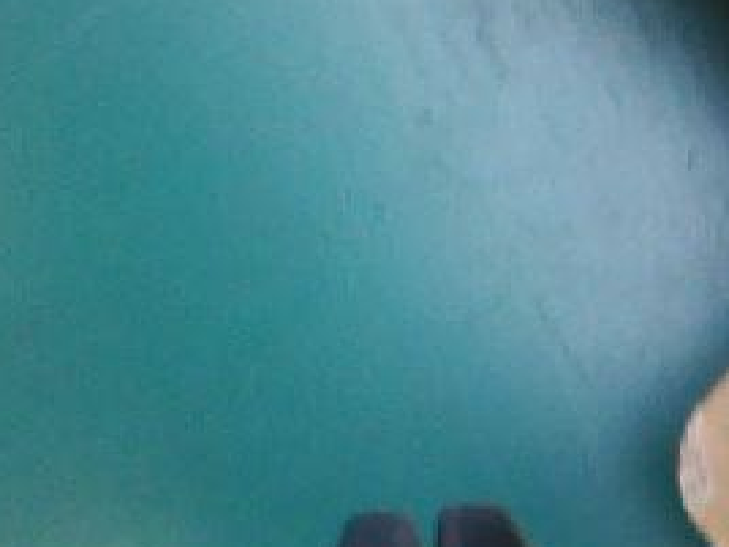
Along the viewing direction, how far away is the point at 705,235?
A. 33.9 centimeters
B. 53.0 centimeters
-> A.
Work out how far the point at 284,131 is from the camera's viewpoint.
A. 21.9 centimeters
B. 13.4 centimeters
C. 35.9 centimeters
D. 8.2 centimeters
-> C.
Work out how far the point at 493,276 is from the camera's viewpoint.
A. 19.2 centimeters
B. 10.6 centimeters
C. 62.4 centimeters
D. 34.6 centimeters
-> D.
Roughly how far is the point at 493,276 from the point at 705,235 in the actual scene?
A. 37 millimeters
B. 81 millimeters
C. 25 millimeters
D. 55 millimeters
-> D.
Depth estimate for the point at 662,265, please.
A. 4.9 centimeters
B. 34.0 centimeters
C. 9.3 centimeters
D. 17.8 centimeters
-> B.
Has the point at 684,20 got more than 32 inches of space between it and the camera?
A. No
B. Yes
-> A.
